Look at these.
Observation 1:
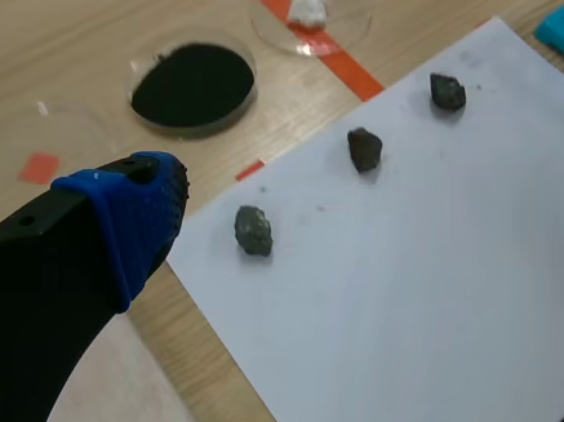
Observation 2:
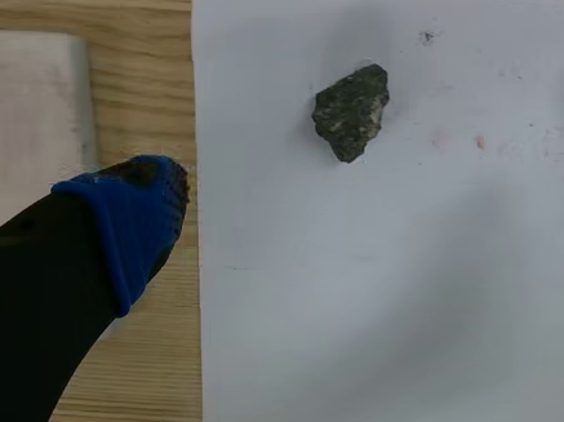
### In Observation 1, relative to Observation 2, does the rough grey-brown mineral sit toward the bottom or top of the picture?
bottom

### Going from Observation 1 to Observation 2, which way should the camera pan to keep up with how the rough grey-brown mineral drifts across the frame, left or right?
right

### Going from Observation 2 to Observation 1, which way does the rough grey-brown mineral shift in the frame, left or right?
left

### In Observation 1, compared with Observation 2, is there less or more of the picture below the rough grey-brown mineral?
less

